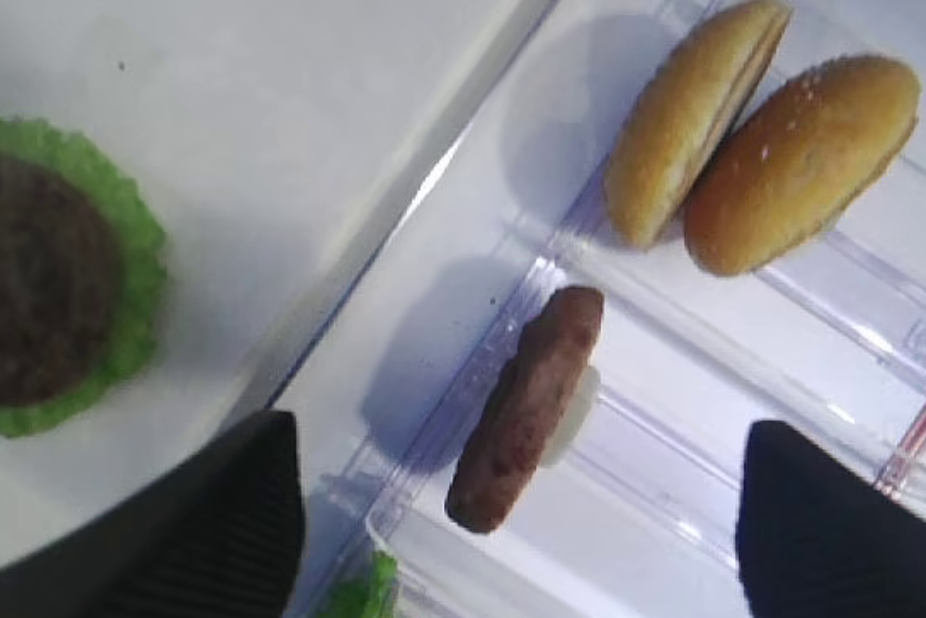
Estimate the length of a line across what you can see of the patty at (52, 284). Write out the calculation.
Physical span ≈ 7.7 cm
Opposite edges: (52, 172), (52, 397)
Apparent span = 397 - 172 = 225 px
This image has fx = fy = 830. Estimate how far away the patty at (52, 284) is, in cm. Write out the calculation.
Distance from the camera = focal length × physical span / apparent span = 830 × 7.7 / 225 = 28.4 cm
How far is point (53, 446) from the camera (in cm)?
31.9
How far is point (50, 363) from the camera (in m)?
0.282
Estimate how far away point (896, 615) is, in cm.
7.9
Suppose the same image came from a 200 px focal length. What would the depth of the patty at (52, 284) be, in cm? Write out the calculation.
Distance from the camera = focal length × physical span / apparent span = 200 × 7.7 / 225 = 6.8 cm
